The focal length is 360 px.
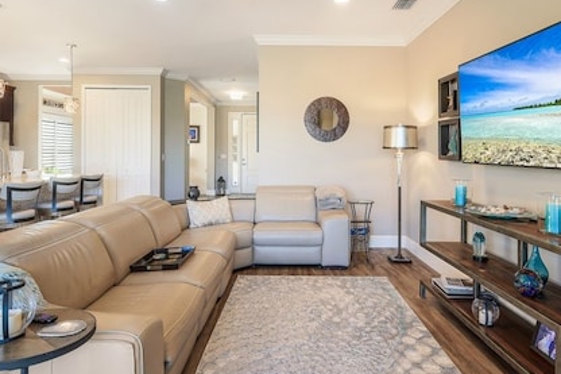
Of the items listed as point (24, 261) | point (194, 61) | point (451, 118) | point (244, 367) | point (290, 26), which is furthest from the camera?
point (194, 61)

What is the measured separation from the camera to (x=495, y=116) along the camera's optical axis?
2579 millimetres

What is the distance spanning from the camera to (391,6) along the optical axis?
11.8 feet

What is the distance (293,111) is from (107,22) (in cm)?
253

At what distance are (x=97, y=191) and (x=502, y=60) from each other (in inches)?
201

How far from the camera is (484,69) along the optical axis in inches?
104

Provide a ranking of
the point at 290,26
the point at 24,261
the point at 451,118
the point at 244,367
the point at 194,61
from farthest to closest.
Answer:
the point at 194,61, the point at 290,26, the point at 451,118, the point at 244,367, the point at 24,261

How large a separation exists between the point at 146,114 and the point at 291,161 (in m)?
3.25

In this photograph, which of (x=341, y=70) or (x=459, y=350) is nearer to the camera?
(x=459, y=350)

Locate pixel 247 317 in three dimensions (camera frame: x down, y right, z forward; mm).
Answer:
(992, -257, 2860)

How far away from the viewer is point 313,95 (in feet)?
15.7

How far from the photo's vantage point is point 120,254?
252cm

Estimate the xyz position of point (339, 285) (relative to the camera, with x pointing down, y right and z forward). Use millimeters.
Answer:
(932, 565, 3555)

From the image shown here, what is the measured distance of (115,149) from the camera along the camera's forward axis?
6575 millimetres

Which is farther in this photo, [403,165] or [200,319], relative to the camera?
[403,165]

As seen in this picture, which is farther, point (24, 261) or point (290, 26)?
point (290, 26)

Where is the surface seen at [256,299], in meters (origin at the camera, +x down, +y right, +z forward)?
(0.96, -0.21, 3.23)

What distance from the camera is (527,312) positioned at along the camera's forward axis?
6.16 ft

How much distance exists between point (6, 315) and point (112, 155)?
5917mm

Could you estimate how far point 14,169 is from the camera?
5.37 meters

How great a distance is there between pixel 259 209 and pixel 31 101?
5.58 m

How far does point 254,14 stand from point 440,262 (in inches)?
133

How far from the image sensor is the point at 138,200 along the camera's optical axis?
3329mm
